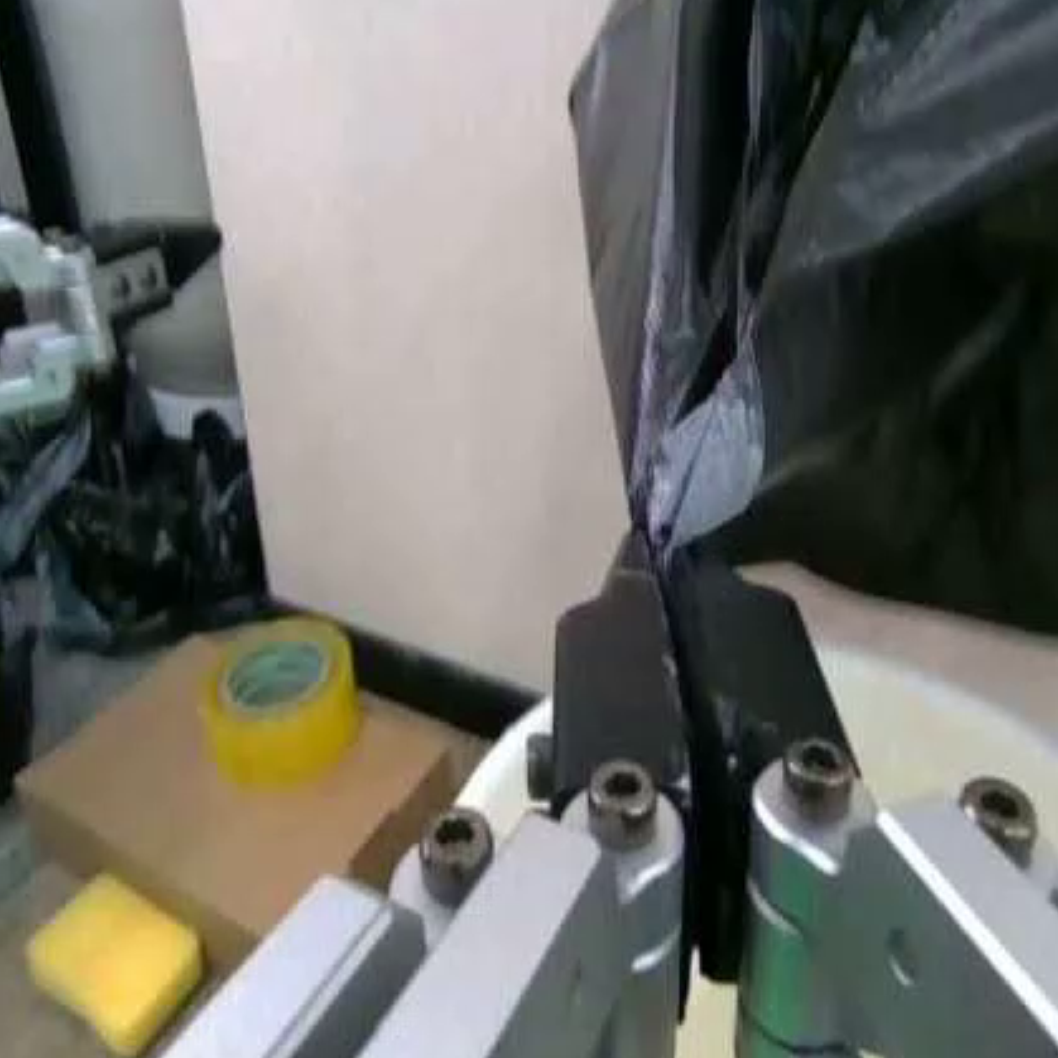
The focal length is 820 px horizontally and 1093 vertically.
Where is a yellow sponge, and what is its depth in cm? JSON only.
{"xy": [112, 958], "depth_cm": 56.5}
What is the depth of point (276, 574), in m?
0.85
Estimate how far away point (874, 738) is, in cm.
36.1
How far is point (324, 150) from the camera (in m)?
0.66
